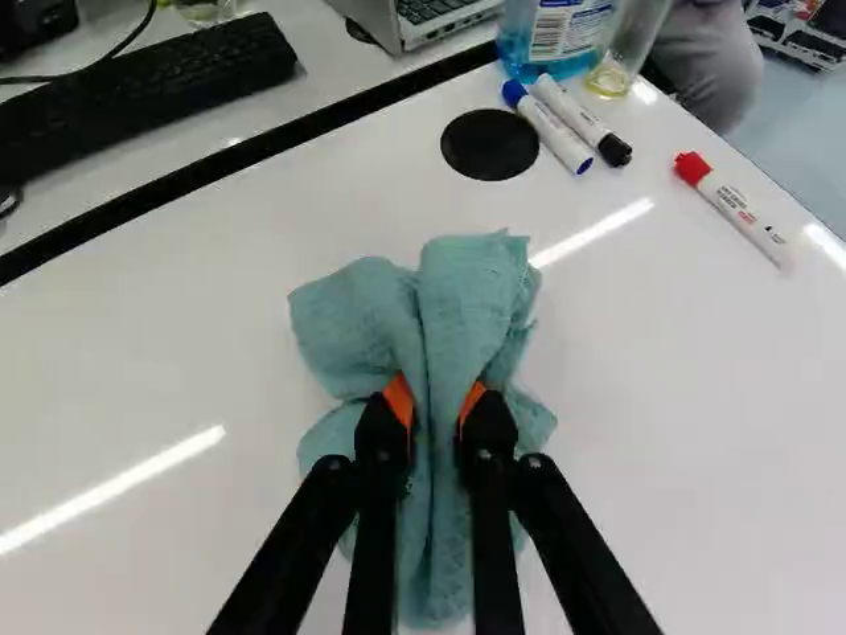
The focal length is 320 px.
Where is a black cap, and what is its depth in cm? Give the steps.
Position in the image: (615, 151)
Opposite edges: (603, 138), (627, 162)
Apparent size = sqrt((627 - 603)**2 + (162 - 138)**2) = 34 px
Physical size ~ 3.0 cm
Depth = focal length * physical size / apparent size = 320 * 3.0 / 34 = 28.2 cm
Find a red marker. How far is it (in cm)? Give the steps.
Position in the image: (692, 166)
Opposite edges: (678, 155), (791, 259)
Apparent size = sqrt((791 - 678)**2 + (259 - 155)**2) = 154 px
Physical size ~ 11.8 cm
Depth = focal length * physical size / apparent size = 320 * 11.8 / 154 = 24.5 cm
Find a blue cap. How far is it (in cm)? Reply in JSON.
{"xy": [512, 89], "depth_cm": 29.5}
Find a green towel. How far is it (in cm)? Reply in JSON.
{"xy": [444, 323], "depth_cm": 13.4}
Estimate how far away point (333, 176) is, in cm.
28.1
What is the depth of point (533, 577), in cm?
17.4
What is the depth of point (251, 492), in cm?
19.1
